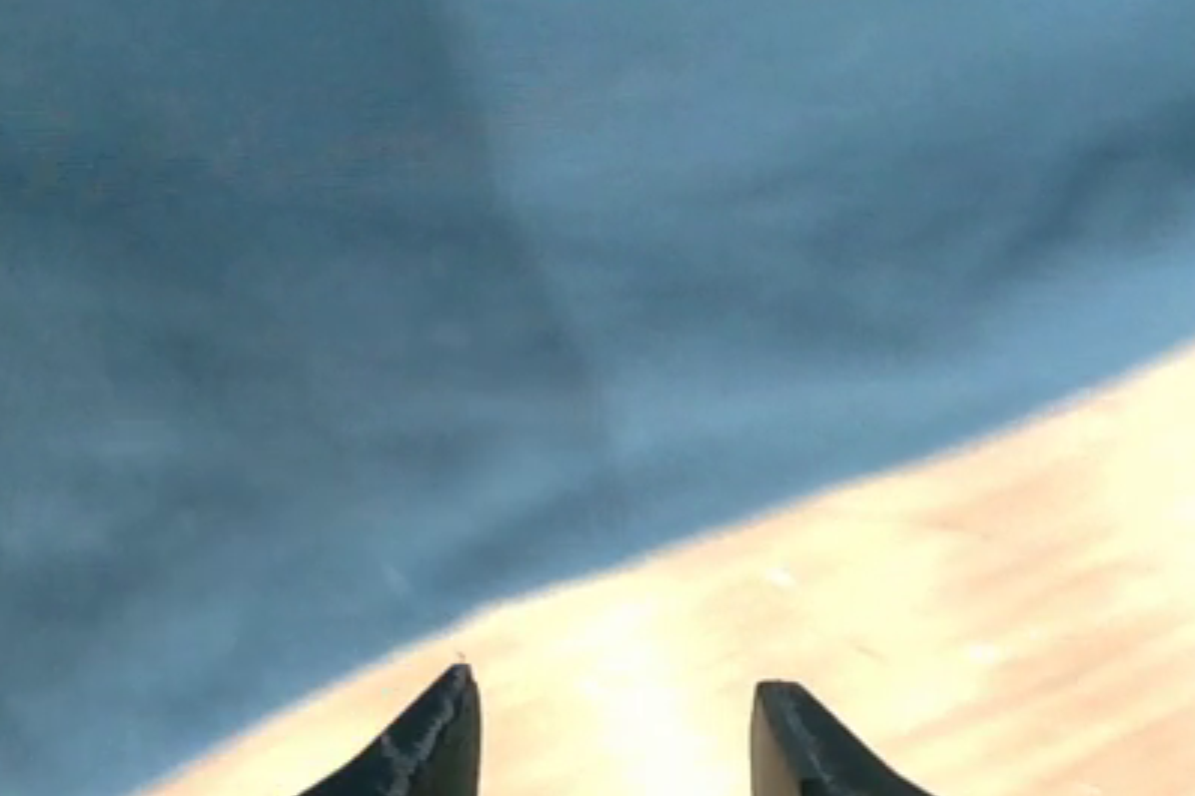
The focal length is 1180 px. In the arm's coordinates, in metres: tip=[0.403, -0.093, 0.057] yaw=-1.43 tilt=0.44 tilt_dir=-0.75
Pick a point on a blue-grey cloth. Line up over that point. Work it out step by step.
Blue-grey cloth: pixel (256, 244)
Where the gripper would land: (520, 506)
Error right in the picture ≈ -0.032 m
Error up in the picture ≈ 0.047 m
Picture right, in the arm's axes = (cos(yaw), sin(yaw)) = (cos(-1.43), sin(-1.43)) = (0.140, -0.990)
Picture up, in the arm's axes = (-sin(yaw), cos(yaw)) = (0.990, 0.140)
Move = error right × picture right + error up × picture up = -0.032 × (0.140, -0.990) + 0.047 × (0.990, 0.140) = (0.042, 0.038) m
Goal = tip + move = (0.403, -0.093) + (0.042, 0.038) = (0.445, -0.055) m
Length of the move = √(0.042² + 0.038²) = 0.057 m
Lined up already (within 0.02 m)? 0.057 ≥ 0.02, so no
